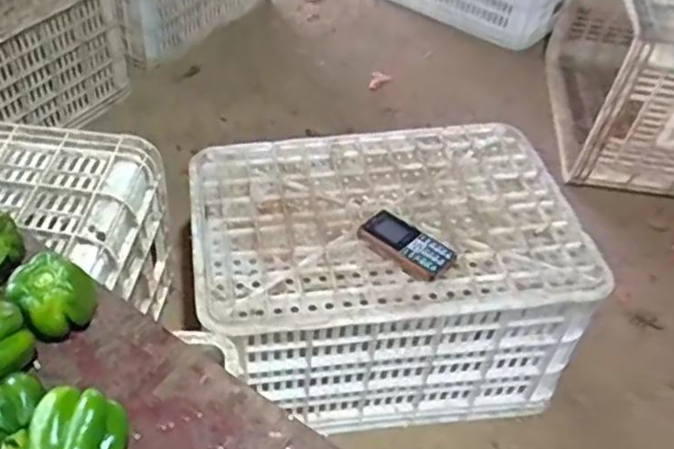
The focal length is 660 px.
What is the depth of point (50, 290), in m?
0.653
